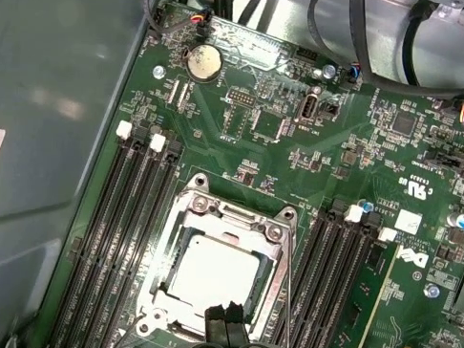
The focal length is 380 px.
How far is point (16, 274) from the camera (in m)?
0.190
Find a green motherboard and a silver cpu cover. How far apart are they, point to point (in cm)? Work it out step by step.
Green motherboard: pixel (377, 170), depth ≈ 22.2 cm
Silver cpu cover: pixel (221, 253), depth ≈ 21.7 cm
Gap across the image ≈ 10.4 cm
Depth gap = 22.2 − 21.7 = 0.5 cm
Total distance = √(gap across the image² + depth gap²) = √(10.4² + 0.5²) = 10.4 cm
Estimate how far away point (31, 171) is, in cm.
16.0
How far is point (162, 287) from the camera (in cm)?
22.2
